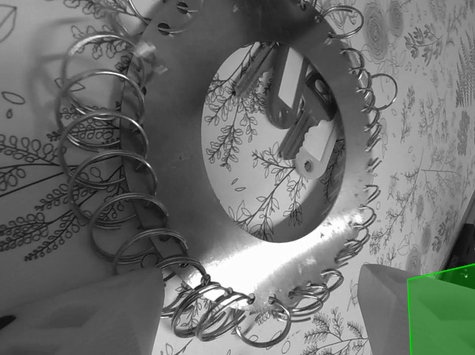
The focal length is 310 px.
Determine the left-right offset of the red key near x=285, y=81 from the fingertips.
12 millimeters right, more or less.

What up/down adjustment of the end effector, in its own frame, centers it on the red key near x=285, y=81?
Just 47 millimeters up.

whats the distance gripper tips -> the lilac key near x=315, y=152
84 millimeters.

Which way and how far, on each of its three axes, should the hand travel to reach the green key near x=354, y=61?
Estimate: 56 millimeters right, 50 millimeters up and 116 millimeters forward.

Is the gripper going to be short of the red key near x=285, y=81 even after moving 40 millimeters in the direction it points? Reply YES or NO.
YES

